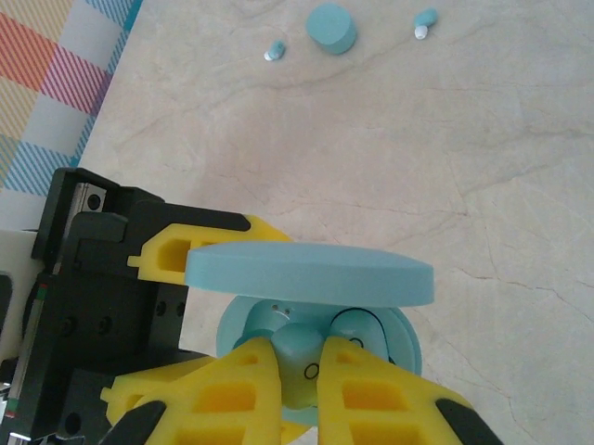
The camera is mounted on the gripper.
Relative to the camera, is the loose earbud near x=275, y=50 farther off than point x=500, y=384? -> Yes.
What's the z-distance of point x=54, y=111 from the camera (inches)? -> I'd estimate 25.2 inches.
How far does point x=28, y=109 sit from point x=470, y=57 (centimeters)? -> Just about 66.9 centimeters.
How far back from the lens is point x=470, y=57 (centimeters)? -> Somewhere near 32.7 centimeters.
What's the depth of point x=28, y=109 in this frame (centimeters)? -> About 60.8 centimeters from the camera.
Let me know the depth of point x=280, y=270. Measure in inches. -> The depth is 2.8 inches.
